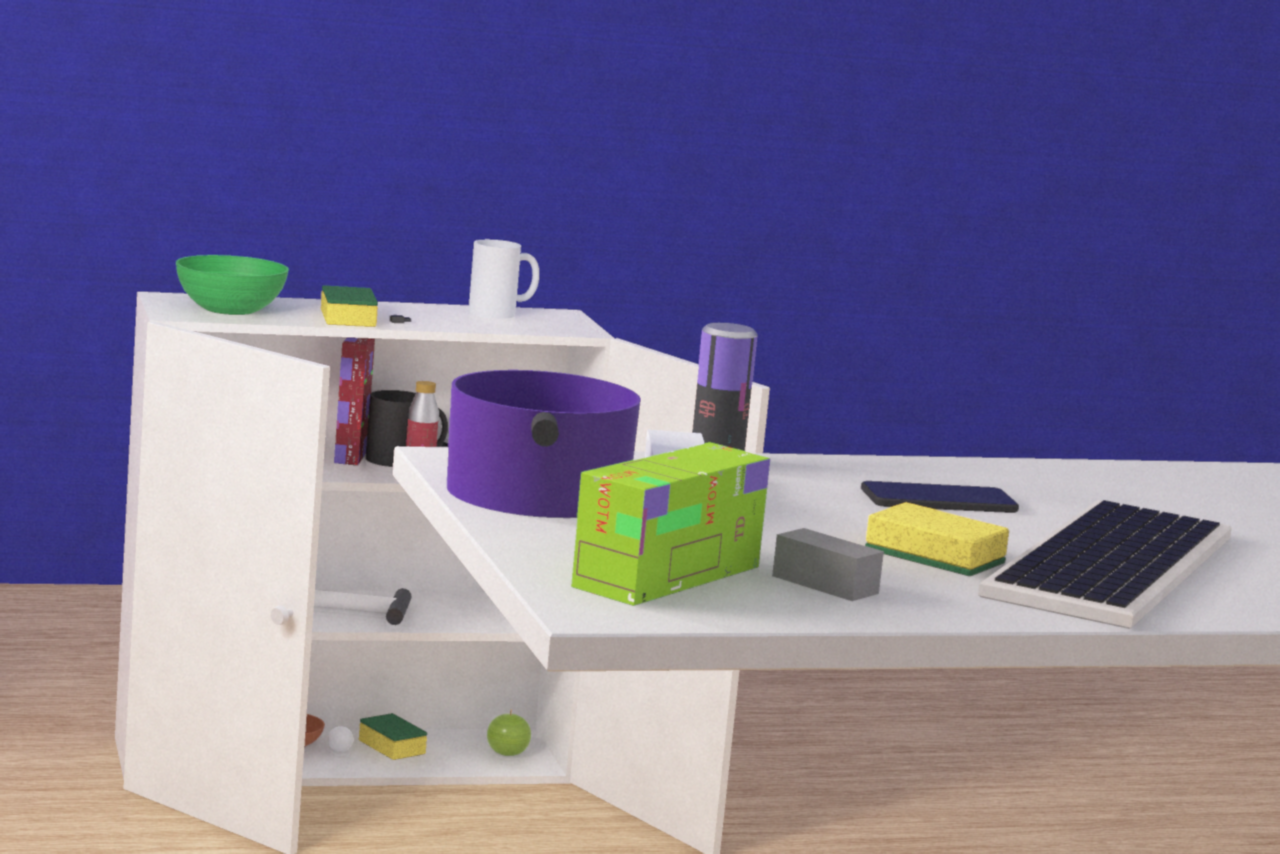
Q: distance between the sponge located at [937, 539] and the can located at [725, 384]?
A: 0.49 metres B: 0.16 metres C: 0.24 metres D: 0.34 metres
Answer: D
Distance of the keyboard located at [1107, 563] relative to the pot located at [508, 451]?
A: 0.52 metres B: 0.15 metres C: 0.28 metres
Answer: A
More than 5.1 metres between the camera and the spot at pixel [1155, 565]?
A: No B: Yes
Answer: A
